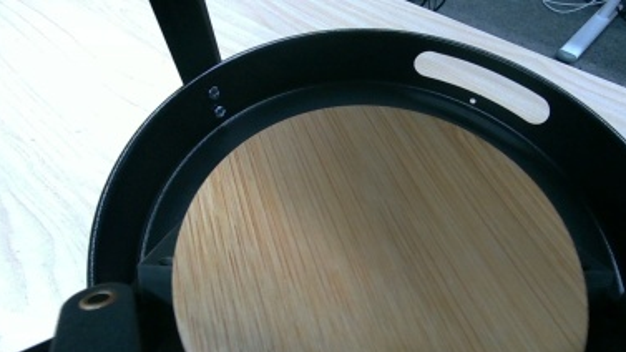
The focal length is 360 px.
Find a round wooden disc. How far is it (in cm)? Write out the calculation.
Position in the image: (381, 281)
Edge pixels: (176, 252), (573, 250)
Size in the image = √((573 − 176)² + (252 − 250)²) = 397 px
Actual size ≈ 7.7 cm
Depth = focal length × actual size / size in the image = 360 × 7.7 / 397 = 7.0 cm
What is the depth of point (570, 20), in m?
1.434
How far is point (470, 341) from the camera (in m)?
0.061
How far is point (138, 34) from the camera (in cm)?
28.9
